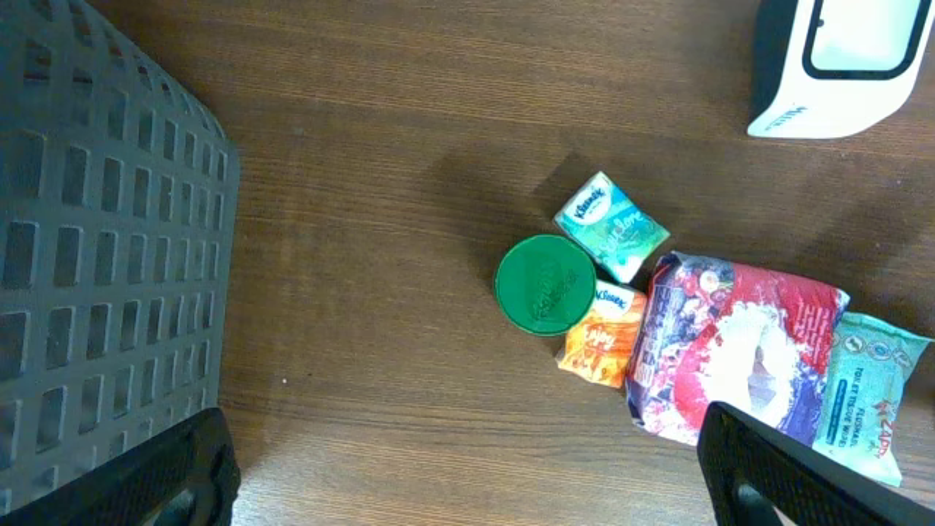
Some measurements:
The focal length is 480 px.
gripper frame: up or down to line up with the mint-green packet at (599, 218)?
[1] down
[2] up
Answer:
[1] down
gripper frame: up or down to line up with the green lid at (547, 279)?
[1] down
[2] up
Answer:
[1] down
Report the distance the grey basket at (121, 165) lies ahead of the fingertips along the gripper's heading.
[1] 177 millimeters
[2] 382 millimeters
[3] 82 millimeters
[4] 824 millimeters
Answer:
[1] 177 millimeters
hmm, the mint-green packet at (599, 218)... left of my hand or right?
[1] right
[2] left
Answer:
[1] right
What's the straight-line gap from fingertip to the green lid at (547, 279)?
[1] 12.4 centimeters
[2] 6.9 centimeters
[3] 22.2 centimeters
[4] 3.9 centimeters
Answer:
[3] 22.2 centimeters
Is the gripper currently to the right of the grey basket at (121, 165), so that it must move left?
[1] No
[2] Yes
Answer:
[2] Yes
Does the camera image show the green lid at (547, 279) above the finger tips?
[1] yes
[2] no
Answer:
[1] yes
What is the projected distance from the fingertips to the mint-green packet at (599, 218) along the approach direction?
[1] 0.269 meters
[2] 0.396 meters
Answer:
[1] 0.269 meters
